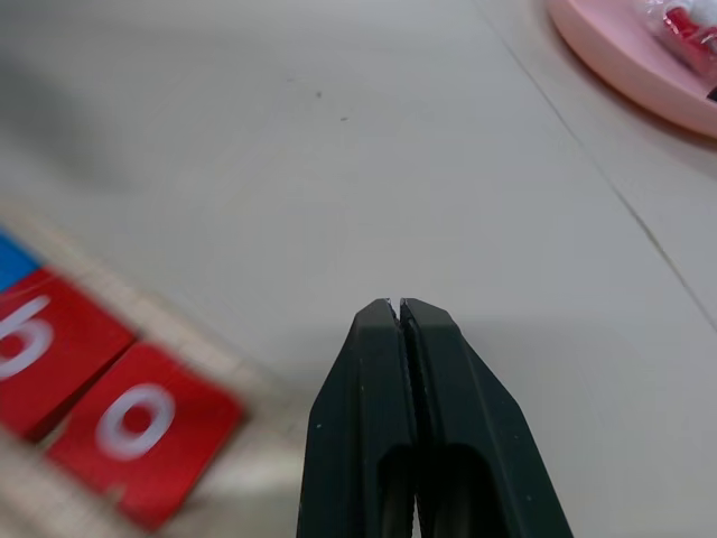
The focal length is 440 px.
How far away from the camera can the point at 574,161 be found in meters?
0.21

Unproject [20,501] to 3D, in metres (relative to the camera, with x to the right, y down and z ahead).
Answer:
(-0.068, 0.048, 0.090)

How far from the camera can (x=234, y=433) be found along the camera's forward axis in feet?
0.36

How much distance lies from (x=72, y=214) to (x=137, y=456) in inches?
2.89

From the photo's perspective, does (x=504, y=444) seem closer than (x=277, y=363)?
Yes

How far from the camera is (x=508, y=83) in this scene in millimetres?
234

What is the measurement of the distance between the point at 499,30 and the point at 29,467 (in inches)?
11.71

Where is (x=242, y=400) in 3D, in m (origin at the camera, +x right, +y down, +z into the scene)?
(-0.029, 0.034, 0.115)

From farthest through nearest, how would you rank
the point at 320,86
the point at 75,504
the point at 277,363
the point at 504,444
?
the point at 320,86, the point at 277,363, the point at 75,504, the point at 504,444

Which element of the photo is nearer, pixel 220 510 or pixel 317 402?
pixel 317 402

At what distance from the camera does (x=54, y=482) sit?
3.65 inches

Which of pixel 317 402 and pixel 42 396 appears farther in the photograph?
pixel 42 396

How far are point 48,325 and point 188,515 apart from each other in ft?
0.18

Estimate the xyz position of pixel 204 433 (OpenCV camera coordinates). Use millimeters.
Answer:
(-36, 39, 105)

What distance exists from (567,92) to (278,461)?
0.795 feet

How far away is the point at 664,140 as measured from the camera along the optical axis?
9.52 inches

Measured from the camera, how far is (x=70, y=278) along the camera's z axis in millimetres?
113

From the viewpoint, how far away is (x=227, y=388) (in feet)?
0.38

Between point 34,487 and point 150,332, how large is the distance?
0.132ft

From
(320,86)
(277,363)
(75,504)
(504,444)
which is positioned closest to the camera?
(504,444)

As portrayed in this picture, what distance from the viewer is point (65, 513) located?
0.297 feet

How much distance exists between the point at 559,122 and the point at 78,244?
22.1 centimetres

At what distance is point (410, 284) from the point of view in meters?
0.15
